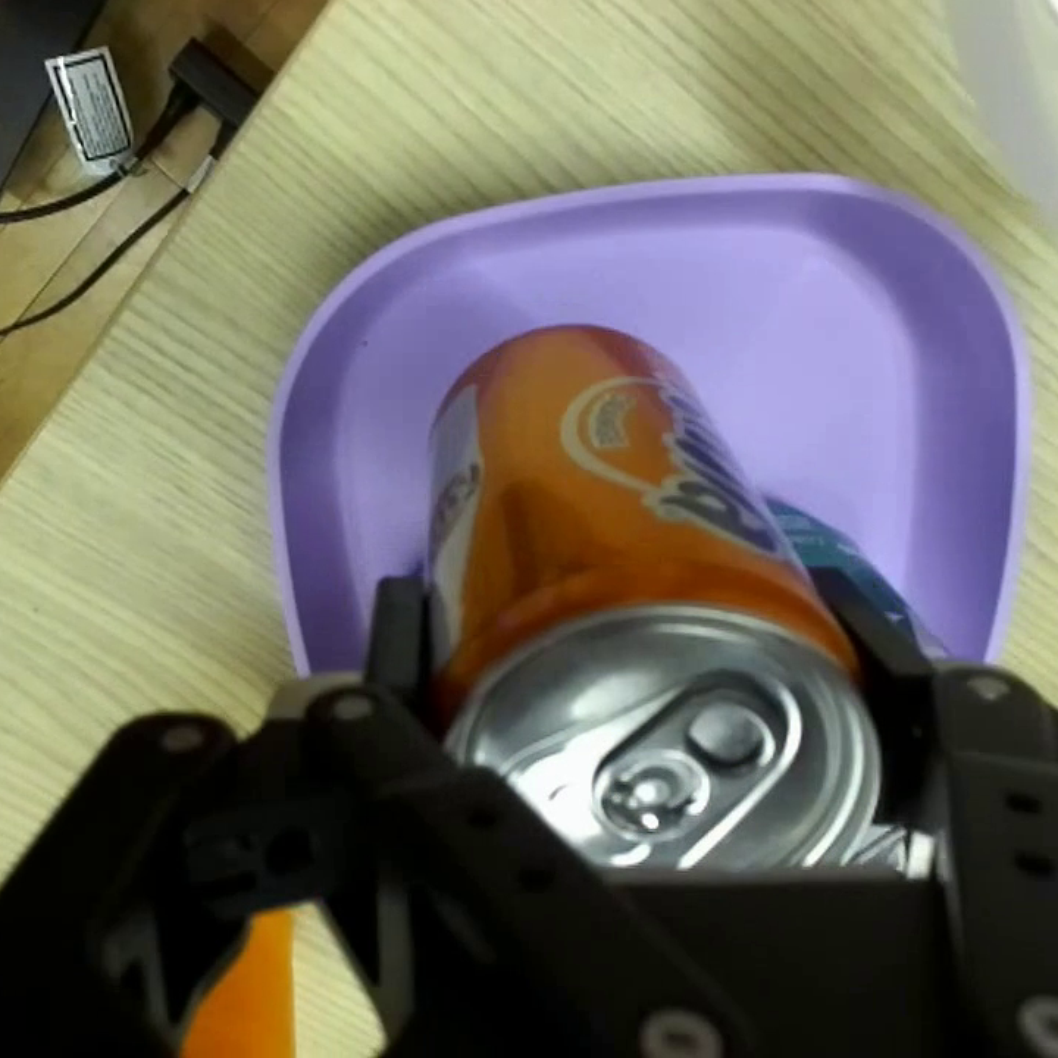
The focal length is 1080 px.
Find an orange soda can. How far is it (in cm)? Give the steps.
Location: (641, 651)
Edges: (431, 610), (813, 588)
Span in the image = √((813 − 431)² + (610 − 588)²) = 383 px
Actual span ≈ 4.8 cm
Distance from the camera = focal length × actual span ÷ span in the image = 1080 × 4.8 ÷ 383 = 13.5 cm
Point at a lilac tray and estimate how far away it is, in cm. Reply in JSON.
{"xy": [810, 291], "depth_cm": 26.8}
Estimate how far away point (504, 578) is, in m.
0.14
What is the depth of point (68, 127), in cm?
90.4
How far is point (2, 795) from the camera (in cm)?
33.4
